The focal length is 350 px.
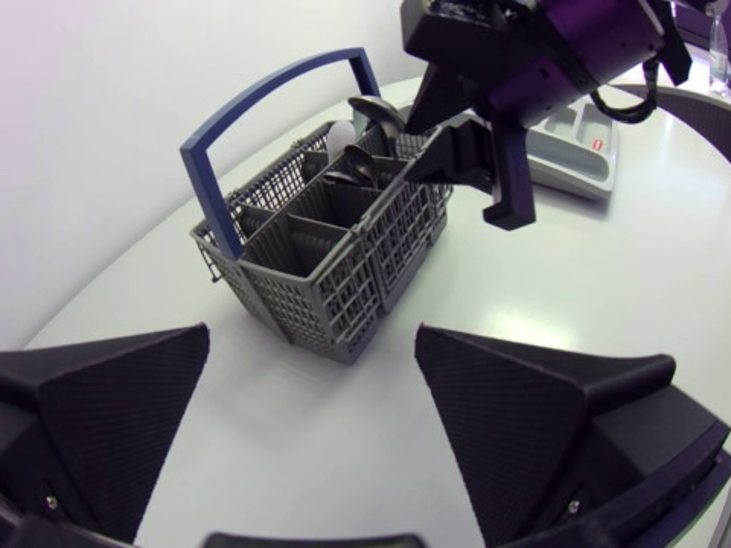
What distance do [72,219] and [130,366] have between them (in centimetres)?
58.9

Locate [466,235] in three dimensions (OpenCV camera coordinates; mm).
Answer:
(114, -42, 374)

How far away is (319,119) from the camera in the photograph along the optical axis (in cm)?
71.8

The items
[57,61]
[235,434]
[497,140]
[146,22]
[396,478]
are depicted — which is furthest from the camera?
[146,22]

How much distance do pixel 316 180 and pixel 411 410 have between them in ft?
0.678

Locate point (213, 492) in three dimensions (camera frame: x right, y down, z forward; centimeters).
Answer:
(-11.6, 18.5, 22.5)

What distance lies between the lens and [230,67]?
21.98 inches

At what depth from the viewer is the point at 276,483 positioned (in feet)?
0.749

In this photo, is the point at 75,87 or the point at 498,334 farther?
the point at 75,87

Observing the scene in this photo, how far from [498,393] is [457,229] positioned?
13.13 inches

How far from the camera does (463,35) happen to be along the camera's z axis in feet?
0.387

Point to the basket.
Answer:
(328, 267)

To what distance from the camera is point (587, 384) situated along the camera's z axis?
0.048 meters

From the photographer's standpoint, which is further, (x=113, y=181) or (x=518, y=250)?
(x=113, y=181)

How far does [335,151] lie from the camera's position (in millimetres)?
315

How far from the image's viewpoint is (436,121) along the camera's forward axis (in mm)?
249

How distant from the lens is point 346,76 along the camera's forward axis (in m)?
0.803

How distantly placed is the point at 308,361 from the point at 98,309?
372 millimetres
